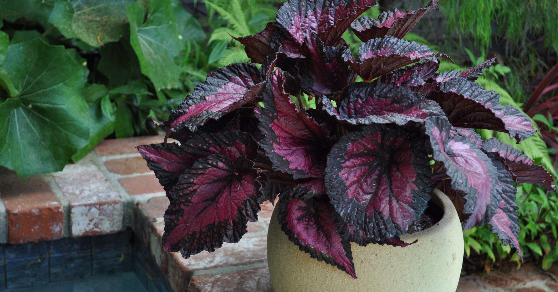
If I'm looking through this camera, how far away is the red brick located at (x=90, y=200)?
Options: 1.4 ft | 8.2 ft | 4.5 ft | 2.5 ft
4.5 ft

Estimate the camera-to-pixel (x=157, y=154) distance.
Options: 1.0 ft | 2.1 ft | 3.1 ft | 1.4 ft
3.1 ft

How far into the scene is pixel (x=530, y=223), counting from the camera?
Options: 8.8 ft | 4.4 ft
4.4 ft

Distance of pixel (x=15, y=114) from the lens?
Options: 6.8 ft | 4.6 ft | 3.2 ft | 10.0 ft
4.6 ft

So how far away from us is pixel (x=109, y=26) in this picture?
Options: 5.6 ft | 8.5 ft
5.6 ft

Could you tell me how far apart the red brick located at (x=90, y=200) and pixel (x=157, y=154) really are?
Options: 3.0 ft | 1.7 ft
1.7 ft

